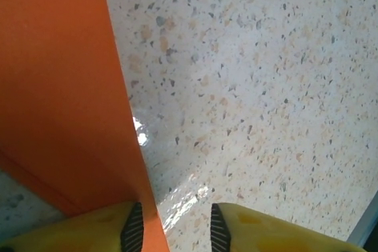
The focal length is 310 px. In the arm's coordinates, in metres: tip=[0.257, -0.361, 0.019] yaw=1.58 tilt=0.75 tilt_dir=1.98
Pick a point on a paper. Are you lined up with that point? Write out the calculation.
Paper: pixel (19, 54)
Where the gripper would land, going straight down: (156, 203)
Offset right in the image ~ -0.037 m
Offset up in the image ~ 0.049 m
Image right, in the arm's axes = (cos(yaw), sin(yaw)) = (cos(1.58), sin(1.58)) = (-0.009, 1.000)
Image up, in the arm's axes = (-sin(yaw), cos(yaw)) = (-1.000, -0.009)
Move = offset right * image right + offset up * image up = -0.037 * (-0.009, 1.000) + 0.049 * (-1.000, -0.009) = (-0.049, -0.037) m
Goal = tip + move = (0.257, -0.361) + (-0.049, -0.037) = (0.208, -0.398) m
Length of the move = sqrt((-0.049)**2 + (-0.037)**2) = 0.061 m
Lined up (within 0.02 m)? 0.061 >= 0.02, so no
